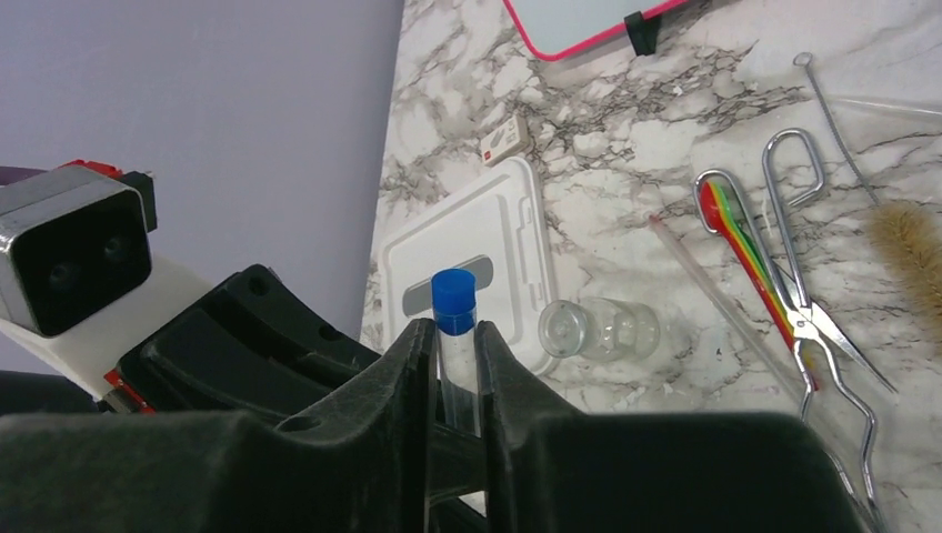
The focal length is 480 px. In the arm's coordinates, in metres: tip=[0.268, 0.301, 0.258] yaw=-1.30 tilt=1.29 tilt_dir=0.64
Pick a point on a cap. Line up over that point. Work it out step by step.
Cap: at (453, 298)
Where the gripper would land: (767, 355)
Error right in the picture ≈ 0.011 m (measured parallel to the ground, though from here the point appears left of the landing spot)
Error up in the picture ≈ 0.007 m
Picture right, in the arm's axes = (cos(yaw), sin(yaw)) = (cos(-1.30), sin(-1.30)) = (0.267, -0.964)
Picture up, in the arm's axes = (-sin(yaw), cos(yaw)) = (0.964, 0.267)
Move = error right × picture right + error up × picture up = 0.011 × (0.267, -0.964) + 0.007 × (0.964, 0.267) = (0.010, -0.009) m
Goal = tip + move = (0.268, 0.301) + (0.010, -0.009) = (0.278, 0.292) m
Distance to move = √(0.010² + (-0.009)²) = 0.013 m
Already lined up (within 0.02 m)? 0.013 < 0.02, so yes
